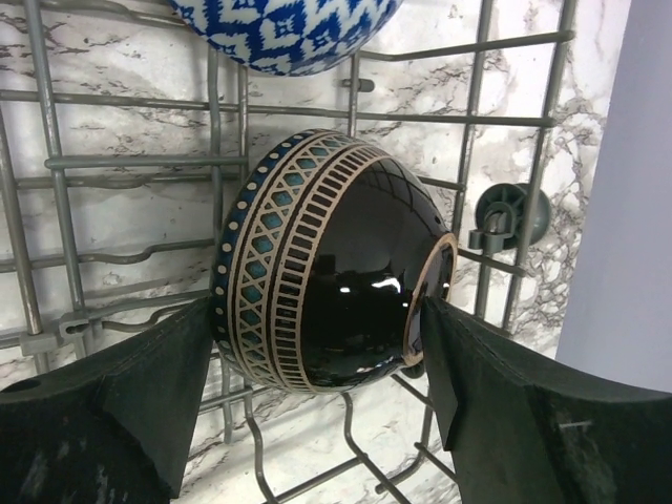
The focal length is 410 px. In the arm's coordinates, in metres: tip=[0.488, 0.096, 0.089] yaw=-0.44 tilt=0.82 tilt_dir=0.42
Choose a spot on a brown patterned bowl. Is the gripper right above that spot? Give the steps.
Brown patterned bowl: pixel (334, 244)
Going straight down, the gripper lands at: (323, 308)
Offset right in the image ≈ -0.007 m, after correcting for the viewing angle (in raw pixels, the point is right of the landing spot)
Offset up in the image ≈ 0.029 m
Image right, in the arm's axes = (cos(yaw), sin(yaw)) = (cos(-0.44), sin(-0.44)) = (0.905, -0.426)
Image up, in the arm's axes = (-sin(yaw), cos(yaw)) = (0.426, 0.905)
Move = offset right · image right + offset up · image up = -0.007 · (0.905, -0.426) + 0.029 · (0.426, 0.905) = (0.006, 0.029) m
Target = tip + move = (0.488, 0.096) + (0.006, 0.029) = (0.494, 0.125) m
Length of the move = √(0.006² + 0.029²) = 0.030 m
Lined up (within 0.02 m)? 0.030 ≥ 0.02, so no
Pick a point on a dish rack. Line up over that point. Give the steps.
Dish rack: pixel (38, 340)
Going straight down, the gripper lands at: (323, 308)
Offset right in the image ≈ -0.089 m
Offset up in the image ≈ -0.011 m
Image right, in the arm's axes = (cos(yaw), sin(yaw)) = (cos(-0.44), sin(-0.44)) = (0.905, -0.426)
Image up, in the arm's axes = (-sin(yaw), cos(yaw)) = (0.426, 0.905)
Move = offset right · image right + offset up · image up = -0.089 · (0.905, -0.426) + (-0.011) · (0.426, 0.905) = (-0.085, 0.028) m
Target = tip + move = (0.488, 0.096) + (-0.085, 0.028) = (0.403, 0.124) m
Length of the move = √((-0.085)² + 0.028²) = 0.089 m
Lined up before moving (within 0.02 m)? 0.089 ≥ 0.02, so no
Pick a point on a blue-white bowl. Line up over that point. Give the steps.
Blue-white bowl: pixel (280, 37)
Going straight down, the gripper lands at: (323, 308)
Offset right in the image ≈ 0.001 m
Offset up in the image ≈ 0.093 m
Image right, in the arm's axes = (cos(yaw), sin(yaw)) = (cos(-0.44), sin(-0.44)) = (0.905, -0.426)
Image up, in the arm's axes = (-sin(yaw), cos(yaw)) = (0.426, 0.905)
Move = offset right · image right + offset up · image up = 0.001 · (0.905, -0.426) + 0.093 · (0.426, 0.905) = (0.041, 0.084) m
Target = tip + move = (0.488, 0.096) + (0.041, 0.084) = (0.529, 0.180) m
Length of the move = √(0.041² + 0.084²) = 0.093 m
Lined up before moving (within 0.02 m)? 0.093 ≥ 0.02, so no
